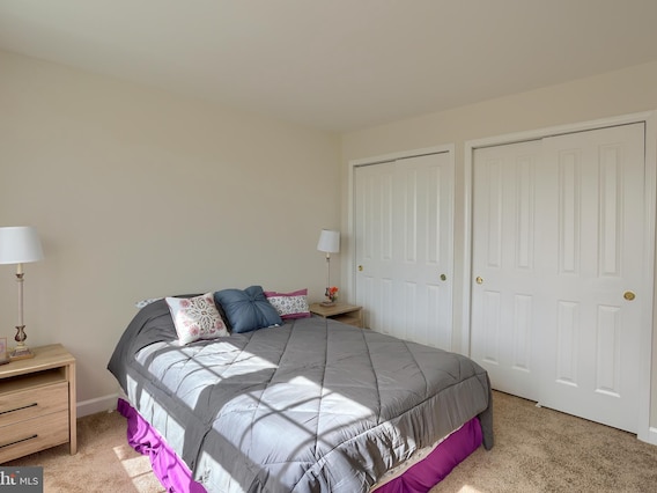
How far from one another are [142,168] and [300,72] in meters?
1.42

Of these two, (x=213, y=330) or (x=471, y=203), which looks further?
(x=471, y=203)

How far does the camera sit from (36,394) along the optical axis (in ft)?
7.14

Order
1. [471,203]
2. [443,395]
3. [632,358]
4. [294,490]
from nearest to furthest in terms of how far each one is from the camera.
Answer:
[294,490] < [443,395] < [632,358] < [471,203]

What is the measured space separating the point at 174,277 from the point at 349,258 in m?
1.97

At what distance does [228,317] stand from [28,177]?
1608 millimetres

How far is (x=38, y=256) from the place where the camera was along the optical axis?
228 cm

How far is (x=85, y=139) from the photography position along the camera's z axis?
2703 millimetres

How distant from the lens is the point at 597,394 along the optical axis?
2.73 meters

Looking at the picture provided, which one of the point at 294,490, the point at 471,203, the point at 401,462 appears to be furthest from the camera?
the point at 471,203

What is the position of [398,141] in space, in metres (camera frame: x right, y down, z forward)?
(0.71, -1.07, 3.85)

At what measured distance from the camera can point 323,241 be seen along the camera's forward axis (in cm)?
392

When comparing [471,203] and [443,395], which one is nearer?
[443,395]

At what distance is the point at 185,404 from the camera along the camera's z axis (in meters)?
1.89

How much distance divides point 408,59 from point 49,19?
2.05 metres

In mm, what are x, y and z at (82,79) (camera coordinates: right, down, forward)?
(-1724, -1173, 2679)

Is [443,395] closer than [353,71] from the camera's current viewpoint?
Yes

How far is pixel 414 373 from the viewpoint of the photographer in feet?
6.76

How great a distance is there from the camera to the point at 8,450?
209cm

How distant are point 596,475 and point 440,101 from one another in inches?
111

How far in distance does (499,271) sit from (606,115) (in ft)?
4.49

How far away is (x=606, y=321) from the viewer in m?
2.68

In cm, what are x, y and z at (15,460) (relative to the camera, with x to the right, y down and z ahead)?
(-181, 123, 221)
